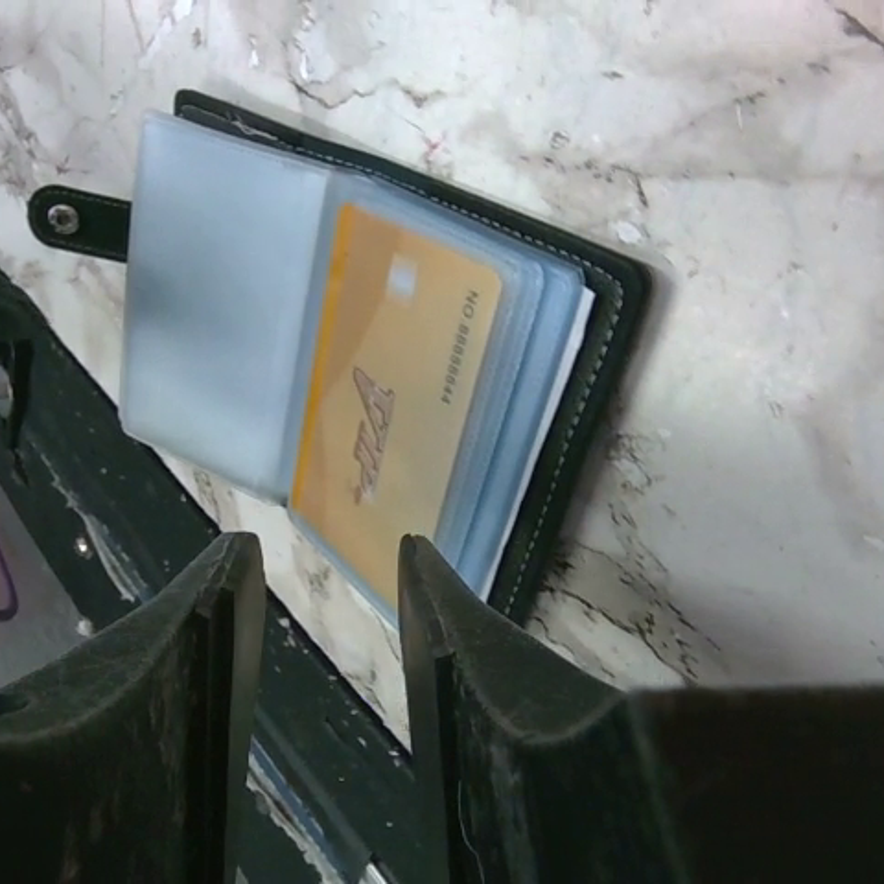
<question>Where should a highlight box go to cover the card holder at x=614, y=277, right or left?
1: left
2: right</question>
<answer>2</answer>
<question>Pushed sideways the long way to the frame's border, which border does the card holder at x=614, y=277 hit, right or left?
1: left
2: right</question>
<answer>1</answer>
